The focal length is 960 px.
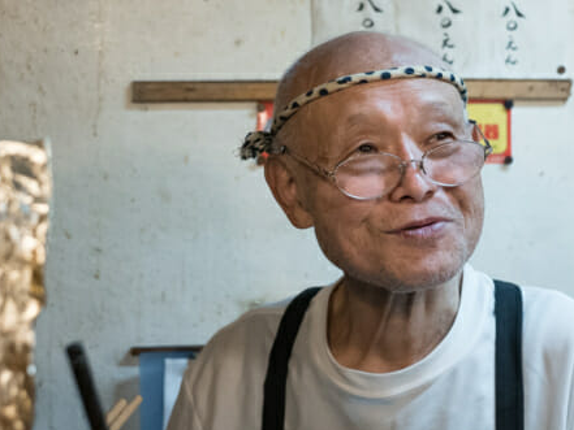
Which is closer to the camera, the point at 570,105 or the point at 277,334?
the point at 277,334

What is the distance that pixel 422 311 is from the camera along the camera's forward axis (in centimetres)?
176

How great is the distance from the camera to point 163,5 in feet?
7.67

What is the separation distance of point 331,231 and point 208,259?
76 centimetres

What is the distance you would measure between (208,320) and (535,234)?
2.76 ft

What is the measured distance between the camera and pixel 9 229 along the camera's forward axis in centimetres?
81

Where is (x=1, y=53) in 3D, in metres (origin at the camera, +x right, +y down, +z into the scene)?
(-0.70, -0.39, 2.32)

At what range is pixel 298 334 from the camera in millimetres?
1870

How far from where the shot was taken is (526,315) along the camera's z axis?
179cm

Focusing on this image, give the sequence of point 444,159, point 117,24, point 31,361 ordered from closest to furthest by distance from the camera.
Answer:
point 31,361 → point 444,159 → point 117,24

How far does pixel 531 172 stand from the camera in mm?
2408

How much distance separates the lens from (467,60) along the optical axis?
7.77ft

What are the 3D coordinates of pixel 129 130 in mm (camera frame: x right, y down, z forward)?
(-388, -210, 2364)

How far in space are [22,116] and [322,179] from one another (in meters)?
0.98

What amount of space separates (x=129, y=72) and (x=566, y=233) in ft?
3.82

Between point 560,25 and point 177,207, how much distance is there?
1.06 metres

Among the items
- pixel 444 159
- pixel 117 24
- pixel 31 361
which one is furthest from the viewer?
pixel 117 24

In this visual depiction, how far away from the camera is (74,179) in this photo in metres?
2.37

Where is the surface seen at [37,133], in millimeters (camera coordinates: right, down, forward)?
(-614, -204, 2363)

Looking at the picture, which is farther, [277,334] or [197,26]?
[197,26]

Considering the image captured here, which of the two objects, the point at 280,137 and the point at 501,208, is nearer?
the point at 280,137

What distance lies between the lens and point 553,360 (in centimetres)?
173

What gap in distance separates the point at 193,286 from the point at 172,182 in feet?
0.86
